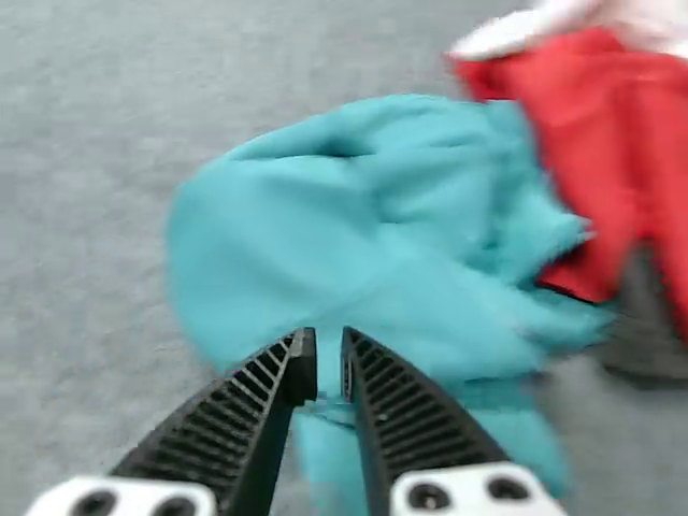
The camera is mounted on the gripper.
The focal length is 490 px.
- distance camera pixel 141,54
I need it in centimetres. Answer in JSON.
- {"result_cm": 27.8}
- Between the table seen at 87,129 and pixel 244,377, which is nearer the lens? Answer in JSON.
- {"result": "pixel 244,377"}
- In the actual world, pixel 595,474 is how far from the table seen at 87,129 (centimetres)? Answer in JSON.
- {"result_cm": 26.7}
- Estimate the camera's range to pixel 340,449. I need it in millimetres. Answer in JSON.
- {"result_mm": 160}
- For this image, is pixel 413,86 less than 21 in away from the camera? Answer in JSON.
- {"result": true}
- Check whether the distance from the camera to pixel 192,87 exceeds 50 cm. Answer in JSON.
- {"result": false}
